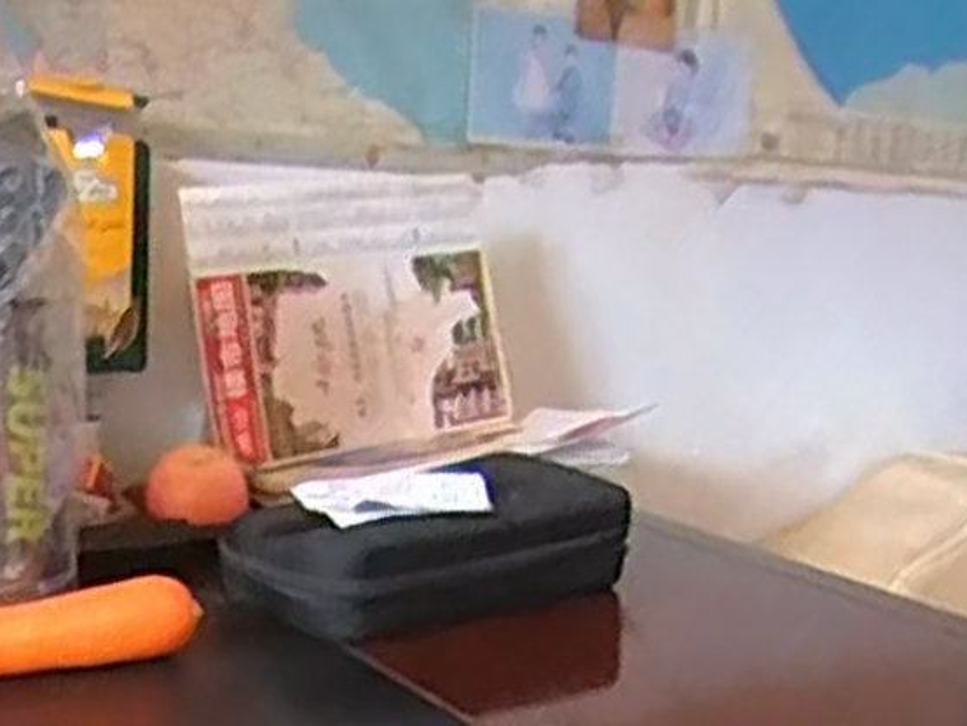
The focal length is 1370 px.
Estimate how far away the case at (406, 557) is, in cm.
90.7
